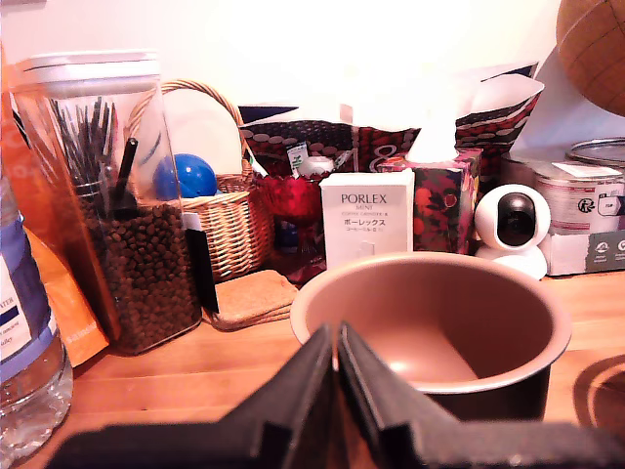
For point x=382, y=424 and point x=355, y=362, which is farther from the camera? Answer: point x=355, y=362
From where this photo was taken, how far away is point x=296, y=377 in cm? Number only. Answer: 9.6
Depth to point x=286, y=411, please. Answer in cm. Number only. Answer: 8.3
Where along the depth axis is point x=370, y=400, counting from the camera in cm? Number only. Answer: 8.6
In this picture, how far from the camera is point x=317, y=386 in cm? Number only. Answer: 9.5
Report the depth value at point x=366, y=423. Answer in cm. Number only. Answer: 8.3
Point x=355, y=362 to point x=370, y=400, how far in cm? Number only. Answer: 1.7
